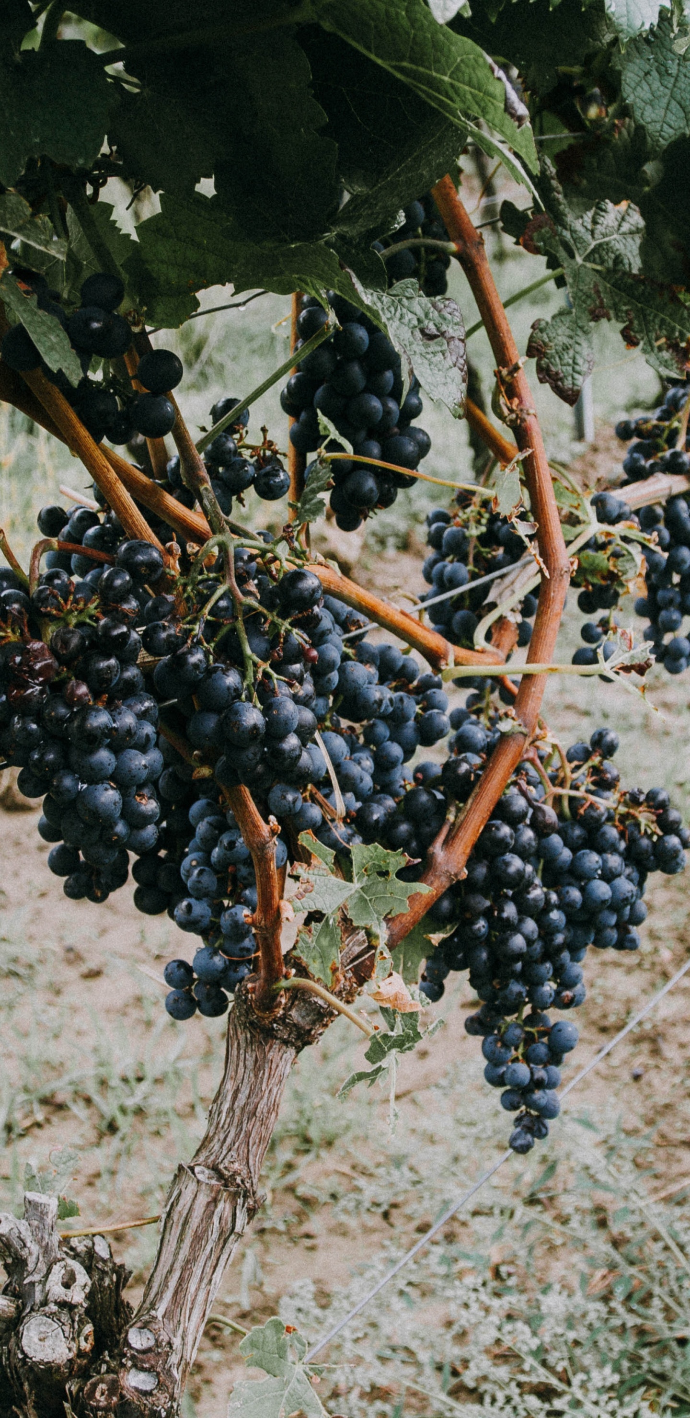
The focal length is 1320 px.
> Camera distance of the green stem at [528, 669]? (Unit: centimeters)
approximately 49 cm
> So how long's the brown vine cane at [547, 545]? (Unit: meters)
approximately 0.30 m
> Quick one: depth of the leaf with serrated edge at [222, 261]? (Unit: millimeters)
approximately 396 mm
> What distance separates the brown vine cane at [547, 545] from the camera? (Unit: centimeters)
approximately 52 cm
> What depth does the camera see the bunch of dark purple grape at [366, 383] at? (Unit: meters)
approximately 0.47 m
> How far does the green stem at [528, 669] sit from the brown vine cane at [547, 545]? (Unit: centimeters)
approximately 6 cm
